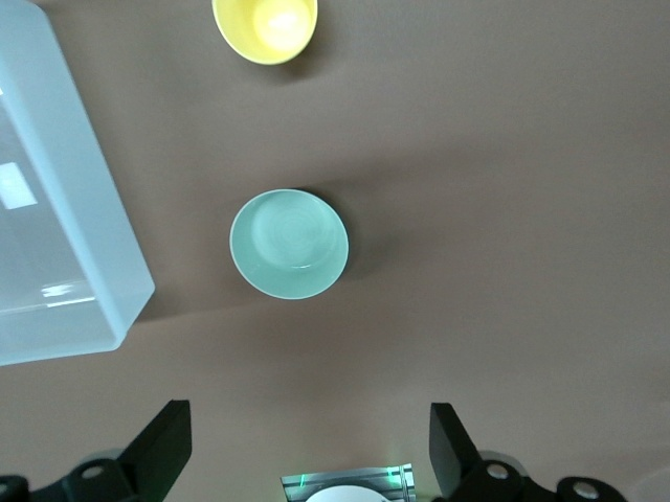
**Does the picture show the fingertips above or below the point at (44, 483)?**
Above.

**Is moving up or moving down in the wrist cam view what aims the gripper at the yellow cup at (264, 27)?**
Up.

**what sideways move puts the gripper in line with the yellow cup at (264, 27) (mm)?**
57 mm to the left.

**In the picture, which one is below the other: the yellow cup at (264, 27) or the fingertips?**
The fingertips.

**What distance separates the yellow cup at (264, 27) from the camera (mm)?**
367 mm.

